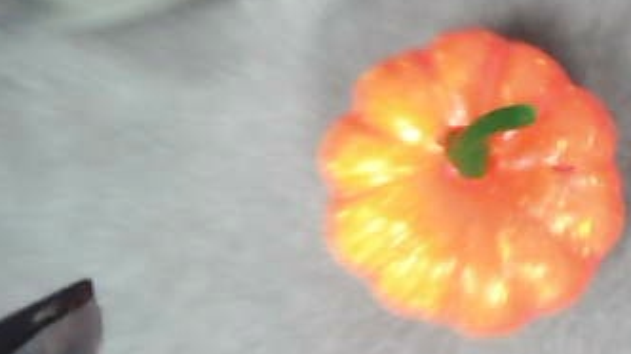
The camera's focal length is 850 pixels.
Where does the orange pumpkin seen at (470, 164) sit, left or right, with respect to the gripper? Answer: Going by the photo, right.
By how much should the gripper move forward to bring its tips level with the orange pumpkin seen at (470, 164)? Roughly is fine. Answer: That'd be 8 centimeters.
